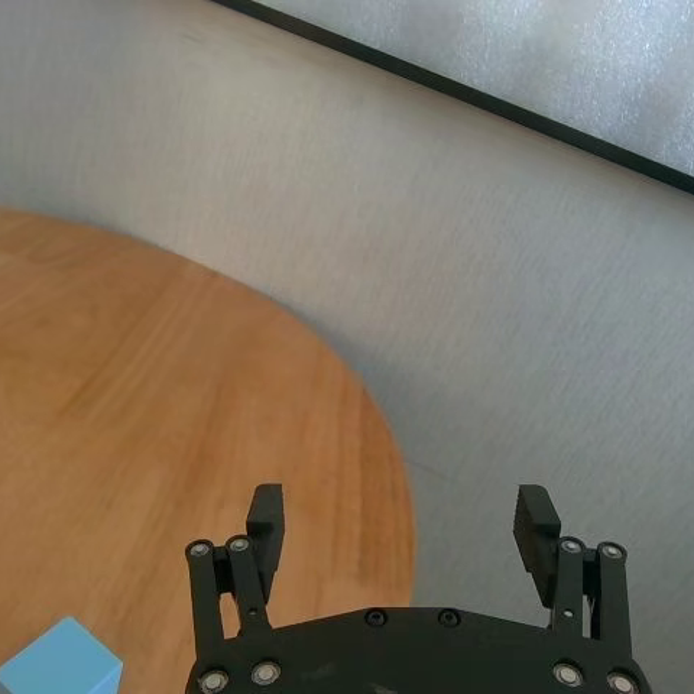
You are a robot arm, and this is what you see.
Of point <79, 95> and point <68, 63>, point <68, 63> is higher.
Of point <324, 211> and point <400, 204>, point <324, 211> is lower.
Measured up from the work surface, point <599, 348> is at eight centimetres.
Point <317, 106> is nineteen centimetres above the work surface.
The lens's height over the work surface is twenty-five centimetres.
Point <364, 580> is zero centimetres above the work surface.
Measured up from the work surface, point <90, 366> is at zero centimetres.
